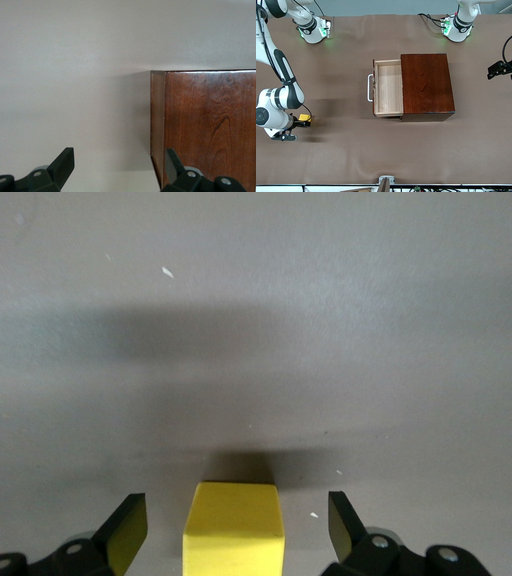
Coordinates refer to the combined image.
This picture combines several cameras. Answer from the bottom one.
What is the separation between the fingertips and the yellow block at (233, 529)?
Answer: 0.6 inches
